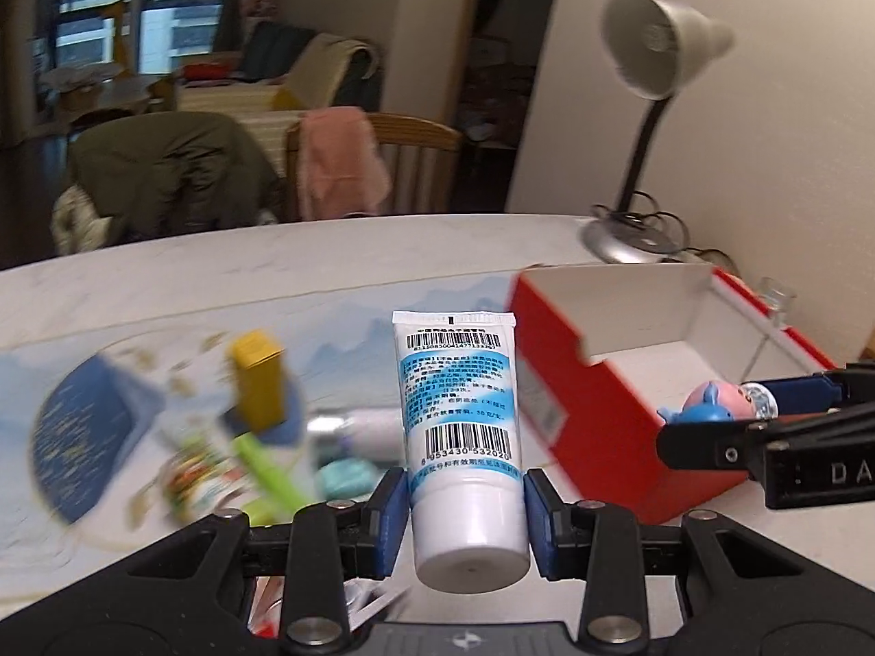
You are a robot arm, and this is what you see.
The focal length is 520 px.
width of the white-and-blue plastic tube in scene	34 millimeters.
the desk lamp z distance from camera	522 millimeters.
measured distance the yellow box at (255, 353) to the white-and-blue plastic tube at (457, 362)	231 millimeters.
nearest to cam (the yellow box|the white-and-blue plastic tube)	The white-and-blue plastic tube.
